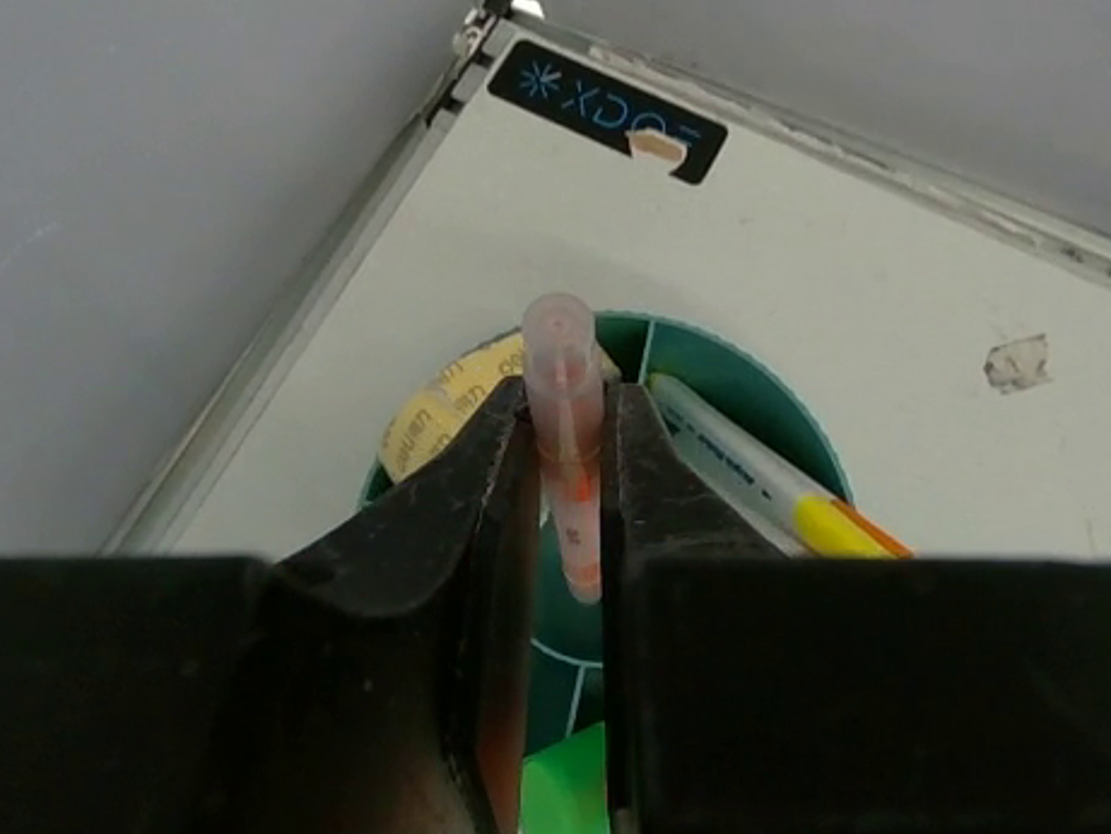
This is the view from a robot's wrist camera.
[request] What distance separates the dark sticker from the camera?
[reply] 44.2 centimeters
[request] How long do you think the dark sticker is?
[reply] 10.9 centimeters
